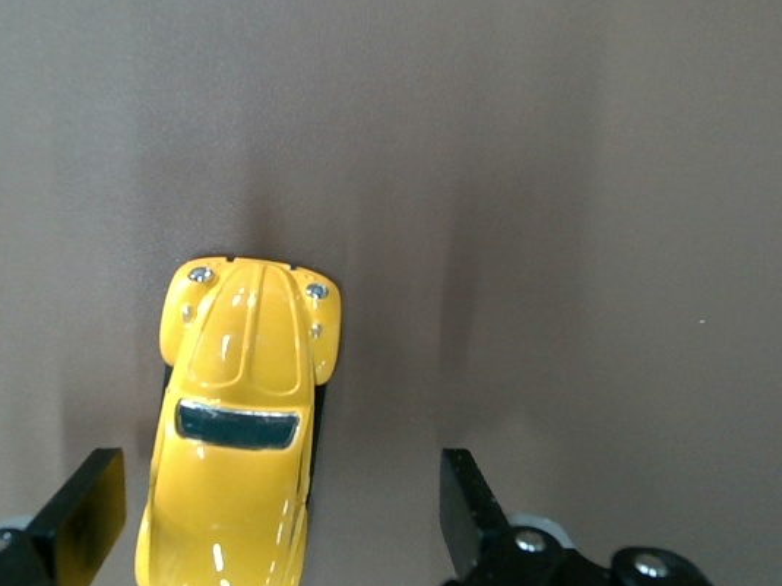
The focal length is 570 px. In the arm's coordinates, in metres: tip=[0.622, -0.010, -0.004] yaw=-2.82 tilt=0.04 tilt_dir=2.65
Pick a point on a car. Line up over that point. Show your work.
Car: at (233, 437)
Going straight down, the gripper lands at: (283, 461)
Error right in the picture ≈ -0.010 m
Error up in the picture ≈ 0.020 m
Picture right, in the arm's axes = (cos(yaw), sin(yaw)) = (cos(-2.82), sin(-2.82)) = (-0.949, -0.316)
Picture up, in the arm's axes = (-sin(yaw), cos(yaw)) = (0.316, -0.949)
Move = error right × picture right + error up × picture up = -0.010 × (-0.949, -0.316) + 0.020 × (0.316, -0.949) = (0.016, -0.016) m
Goal = tip + move = (0.622, -0.010) + (0.016, -0.016) = (0.638, -0.026) m
Length of the move = √(0.016² + (-0.016)²) = 0.023 m
Lined up before moving (within 0.02 m)? 0.023 ≥ 0.02, so no
